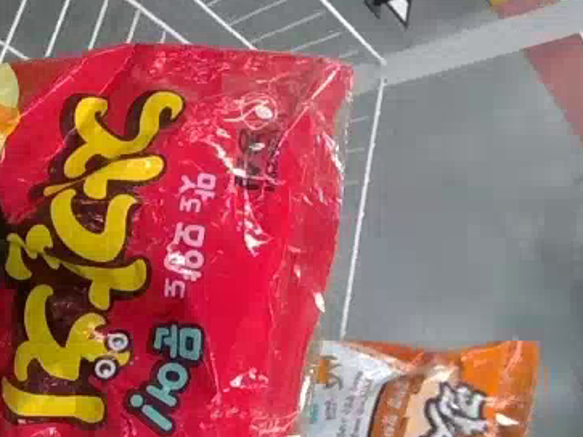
How far from the camera would you say the point at (400,201) is (m)? Answer in JSON.
Answer: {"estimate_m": 2.57}
How far from the camera would you say the point at (228,280) is (m)? Answer in JSON.
Answer: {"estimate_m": 0.14}
How far from the camera would you say the point at (477,280) is (m)? Answer in JSON.
Answer: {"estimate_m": 3.00}
How far from the camera would you say the point at (575,376) is (m)? Answer in JSON.
Answer: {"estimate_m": 3.75}
How far from the camera would you say the point at (493,428) is (m)? Answer in JSON.
Answer: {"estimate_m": 0.30}
How far from the camera would you say the point at (436,323) is (m)? Answer in JSON.
Answer: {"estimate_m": 2.68}
How much distance separates the camera from the point at (138,383) (m)? Answer in JSON.
Answer: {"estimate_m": 0.13}
